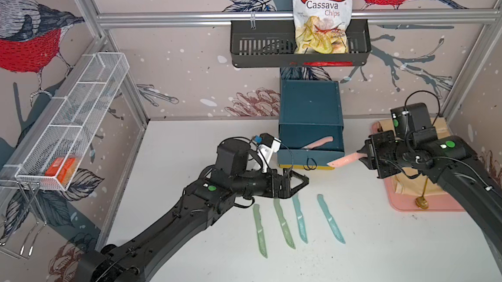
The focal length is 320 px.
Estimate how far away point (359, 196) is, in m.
1.008
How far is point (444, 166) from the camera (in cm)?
52.6
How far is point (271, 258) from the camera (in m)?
0.884
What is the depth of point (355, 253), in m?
0.888
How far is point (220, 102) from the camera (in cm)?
122.6
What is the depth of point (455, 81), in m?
1.154
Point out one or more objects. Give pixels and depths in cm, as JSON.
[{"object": "turquoise knife", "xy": [322, 202], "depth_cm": 99.1}, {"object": "horizontal aluminium bar", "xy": [102, 14], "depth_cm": 94.4}, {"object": "red packet in rack", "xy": [61, 168], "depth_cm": 64.9}, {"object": "black wire basket", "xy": [256, 43], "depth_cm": 95.8}]
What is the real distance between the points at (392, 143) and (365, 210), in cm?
36.8
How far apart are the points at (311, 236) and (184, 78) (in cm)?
71.4
